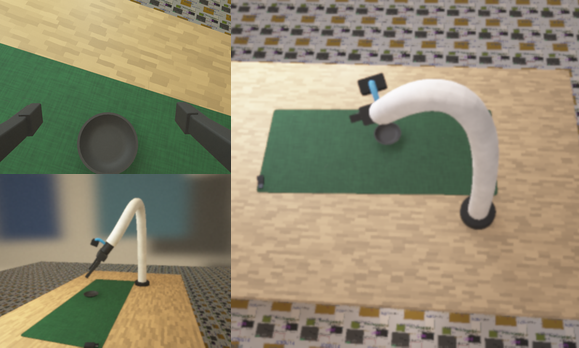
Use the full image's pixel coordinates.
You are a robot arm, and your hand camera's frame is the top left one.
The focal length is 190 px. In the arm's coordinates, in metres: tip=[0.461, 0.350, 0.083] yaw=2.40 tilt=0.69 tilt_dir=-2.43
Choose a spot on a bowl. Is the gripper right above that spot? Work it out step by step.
Bowl: pixel (107, 143)
Where the gripper would land if lowered straight down: (100, 136)
Error right in the picture ~ 0.009 m
Error up in the picture ~ -0.008 m
Picture right, in the arm's axes = (cos(yaw), sin(yaw)) = (cos(2.40), sin(2.40)) = (-0.737, 0.675)
Picture up, in the arm's axes = (-sin(yaw), cos(yaw)) = (-0.675, -0.737)
Move = error right * picture right + error up * picture up = 0.009 * (-0.737, 0.675) + (-0.008) * (-0.675, -0.737) = (-0.001, 0.012) m
New position = tip + move = (0.461, 0.350) + (-0.001, 0.012) = (0.460, 0.362) m
Distance to move = sqrt((-0.001)**2 + 0.012**2) = 0.012 m
Lined up (within 0.02 m)? 0.012 < 0.02, so yes
